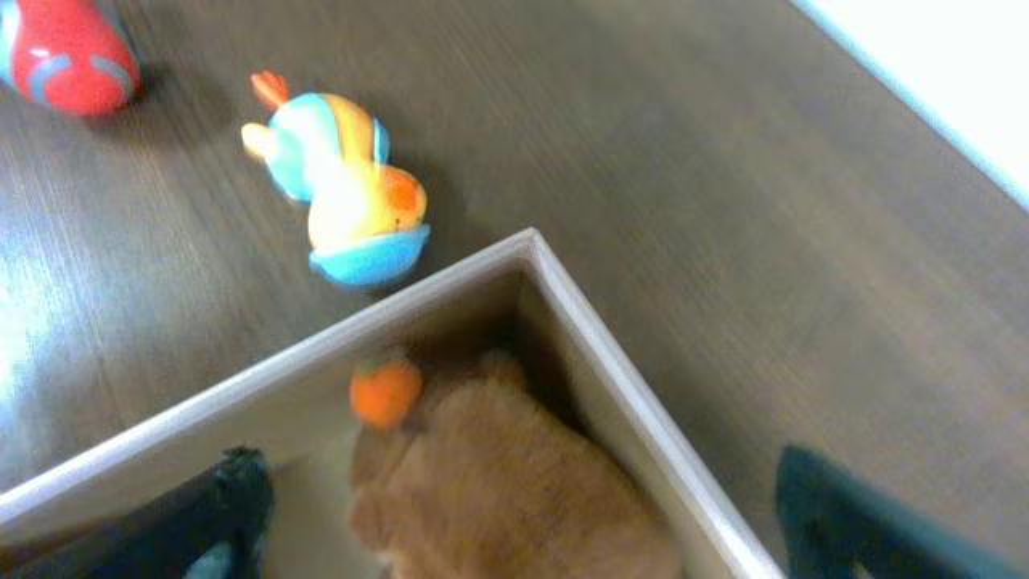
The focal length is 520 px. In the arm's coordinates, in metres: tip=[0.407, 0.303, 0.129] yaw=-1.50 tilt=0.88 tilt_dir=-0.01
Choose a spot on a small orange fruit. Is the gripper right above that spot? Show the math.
Small orange fruit: at (388, 378)
Where the gripper would land: (487, 500)
Error right in the image ≈ -0.034 m
Error up in the image ≈ 0.036 m
Image right, in the arm's axes = (cos(yaw), sin(yaw)) = (cos(-1.50), sin(-1.50)) = (0.071, -0.997)
Image up, in the arm's axes = (-sin(yaw), cos(yaw)) = (0.997, 0.071)
Move = error right * image right + error up * image up = -0.034 * (0.071, -0.997) + 0.036 * (0.997, 0.071) = (0.033, 0.036) m
Target = tip + move = (0.407, 0.303) + (0.033, 0.036) = (0.440, 0.339) m
Distance to move = sqrt(0.033^2 + 0.036^2) = 0.049 m
Lined up (within 0.02 m)? 0.049 >= 0.02, so no
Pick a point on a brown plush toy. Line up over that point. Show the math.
Brown plush toy: at (494, 499)
Where the gripper would land: (487, 500)
Error right in the image ≈ 0.002 m
Error up in the image ≈ 0.001 m
Image right, in the arm's axes = (cos(yaw), sin(yaw)) = (cos(-1.50), sin(-1.50)) = (0.071, -0.997)
Image up, in the arm's axes = (-sin(yaw), cos(yaw)) = (0.997, 0.071)
Move = error right * image right + error up * image up = 0.002 * (0.071, -0.997) + 0.001 * (0.997, 0.071) = (0.001, -0.002) m
Target = tip + move = (0.407, 0.303) + (0.001, -0.002) = (0.408, 0.301) m
Distance to move = sqrt(0.001^2 + (-0.002)^2) = 0.002 m
Lined up to begin with (within 0.02 m)? 0.002 < 0.02, so yes
